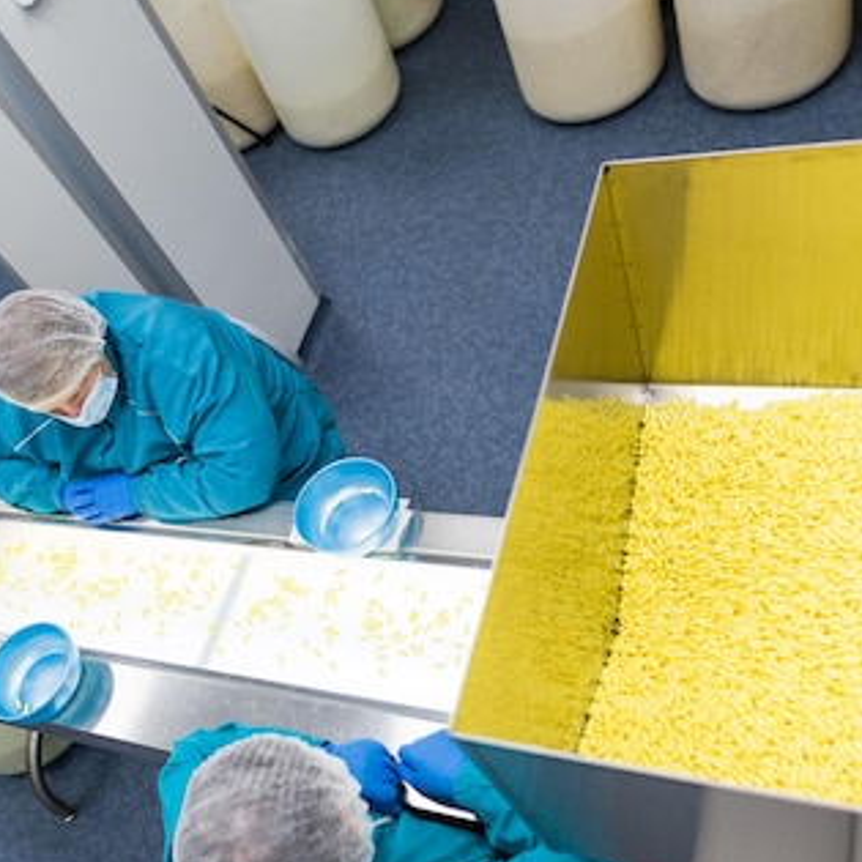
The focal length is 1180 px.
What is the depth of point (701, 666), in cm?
142.0
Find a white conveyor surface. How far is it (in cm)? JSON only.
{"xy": [201, 603], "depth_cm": 171.7}
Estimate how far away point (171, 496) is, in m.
1.835
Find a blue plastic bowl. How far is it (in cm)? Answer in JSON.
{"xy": [346, 507], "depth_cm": 168.8}
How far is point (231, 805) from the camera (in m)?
1.245
